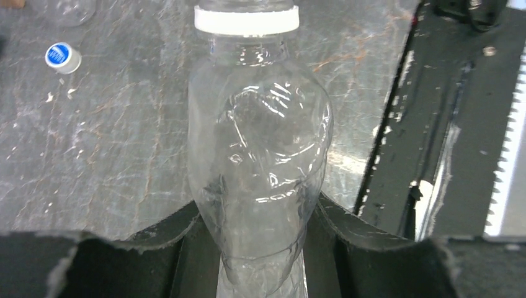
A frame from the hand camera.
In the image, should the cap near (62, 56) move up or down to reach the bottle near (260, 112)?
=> down
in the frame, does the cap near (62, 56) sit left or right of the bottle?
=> left
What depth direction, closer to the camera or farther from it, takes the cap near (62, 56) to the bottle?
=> closer
